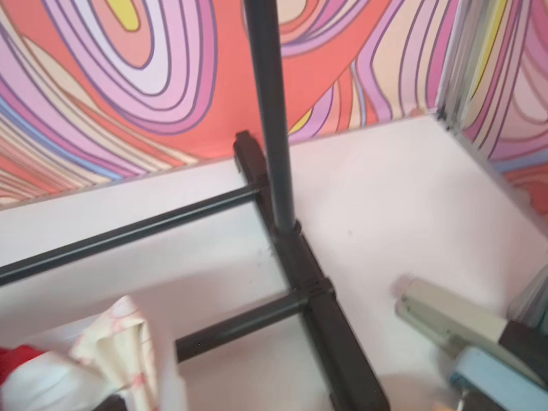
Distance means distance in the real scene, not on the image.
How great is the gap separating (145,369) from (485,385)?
0.241 meters

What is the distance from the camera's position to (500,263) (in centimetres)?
35.1

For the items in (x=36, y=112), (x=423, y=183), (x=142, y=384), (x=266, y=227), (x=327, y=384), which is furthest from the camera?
(x=36, y=112)

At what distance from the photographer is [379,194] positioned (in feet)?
1.452

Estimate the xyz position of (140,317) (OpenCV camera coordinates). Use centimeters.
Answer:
(-7.9, 6.3, 21.1)

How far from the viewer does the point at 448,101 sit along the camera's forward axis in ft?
1.800

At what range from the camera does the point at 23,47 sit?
441 mm

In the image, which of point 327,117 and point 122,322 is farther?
point 327,117

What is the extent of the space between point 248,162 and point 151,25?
0.644ft

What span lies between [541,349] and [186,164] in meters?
0.499

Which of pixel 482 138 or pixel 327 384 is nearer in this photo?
pixel 327 384

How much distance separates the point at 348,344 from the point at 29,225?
456mm

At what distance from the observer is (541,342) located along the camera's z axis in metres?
0.243

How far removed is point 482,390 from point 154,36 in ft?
1.632

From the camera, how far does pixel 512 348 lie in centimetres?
24.6

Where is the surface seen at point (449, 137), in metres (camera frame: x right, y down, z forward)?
(0.266, -0.096, 0.507)

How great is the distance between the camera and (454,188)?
43.3 centimetres

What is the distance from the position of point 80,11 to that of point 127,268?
28.8 centimetres

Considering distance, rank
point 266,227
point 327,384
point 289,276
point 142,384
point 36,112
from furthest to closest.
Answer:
point 36,112 → point 266,227 → point 289,276 → point 327,384 → point 142,384

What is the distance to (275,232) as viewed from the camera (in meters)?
0.372

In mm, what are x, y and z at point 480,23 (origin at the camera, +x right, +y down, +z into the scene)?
(285, -233, 462)

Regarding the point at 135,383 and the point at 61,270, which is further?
the point at 61,270

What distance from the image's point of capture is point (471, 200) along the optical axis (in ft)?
1.361
